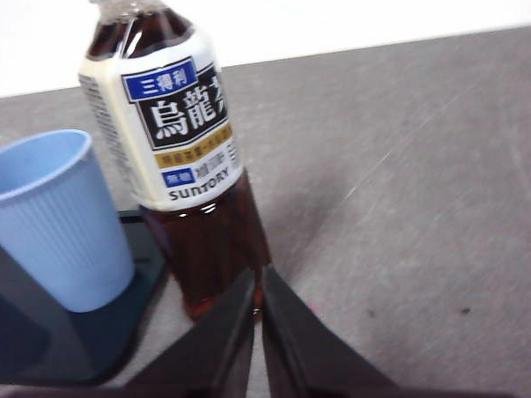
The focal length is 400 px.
Q1. Gripper needs to go left or right to reach the bottle at (150, 80)? Use a full sentence.
A1. Relative to my fingers, the bottle at (150, 80) is on my left.

Q2. Gripper needs to go left or right to reach the cup at (39, 195)? Use a full sentence.
A2. Relative to my fingers, the cup at (39, 195) is on my left.

Q3. How far above or below the gripper's pointing line is the bottle at (150, 80) in the wrist camera image? Use a full sentence.
A3. In the end effector frame, the vertical misalignment between the approach axis and the bottle at (150, 80) is 52 millimeters up.

Q4. What distance along the pointing axis separates the jaws from the cup at (39, 195)? Use a full sentence.
A4. Depth-wise, along the approach, the cup at (39, 195) lies in front of the fingers by 97 millimeters.

Q5. From the tips of the fingers, how far forward along the approach axis is the bottle at (150, 80)? Use a full sentence.
A5. To be level with the bottle at (150, 80), the gripper must still advance 74 millimeters.

